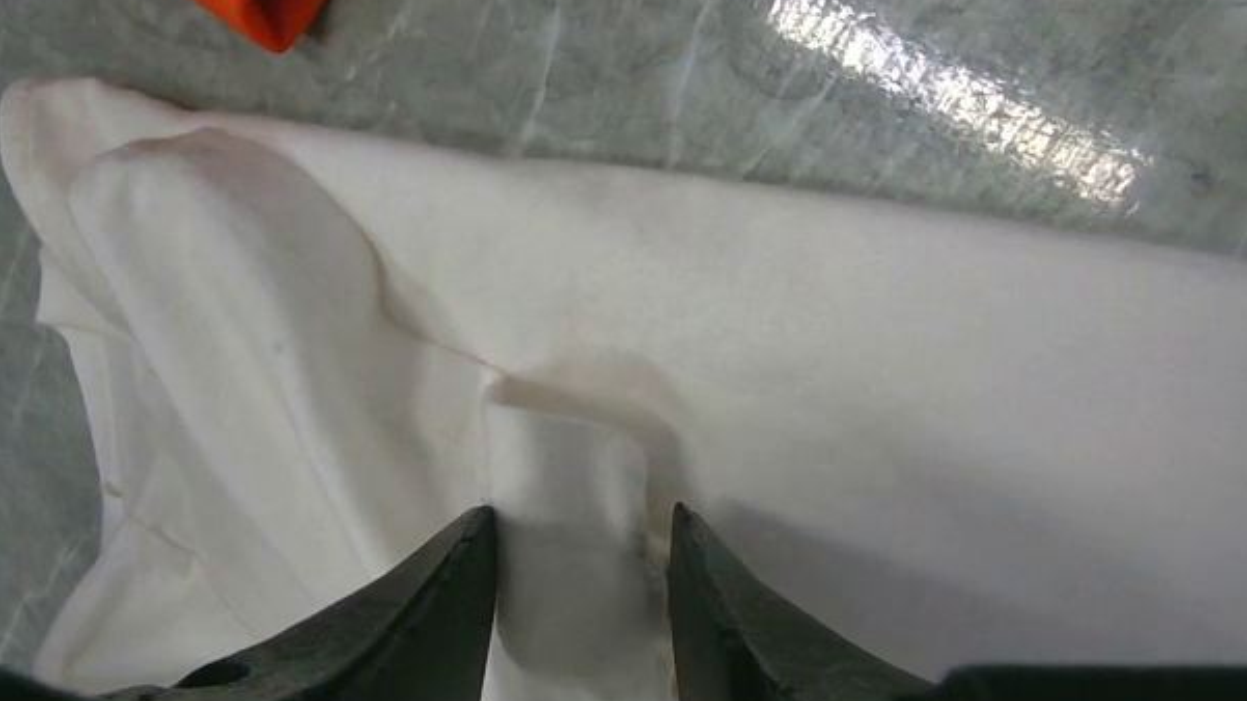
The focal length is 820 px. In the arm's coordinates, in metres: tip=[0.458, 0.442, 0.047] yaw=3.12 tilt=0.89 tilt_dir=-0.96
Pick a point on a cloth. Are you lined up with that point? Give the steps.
Cloth: pixel (970, 432)
Where the gripper would land, going straight down: (580, 528)
Error right in the picture: about 0.061 m
Error up in the picture: about 0.020 m
Picture right, in the arm's axes = (cos(yaw), sin(yaw)) = (cos(3.12), sin(3.12)) = (-1.000, 0.022)
Picture up, in the arm's axes = (-sin(yaw), cos(yaw)) = (-0.022, -1.000)
Move = error right * picture right + error up * picture up = 0.061 * (-1.000, 0.022) + 0.020 * (-0.022, -1.000) = (-0.061, -0.019) m
Target = tip + move = (0.458, 0.442) + (-0.061, -0.019) = (0.397, 0.423) m
Distance to move = sqrt((-0.061)^2 + (-0.019)^2) = 0.064 m
Lined up (within 0.02 m)? 0.064 >= 0.02, so no
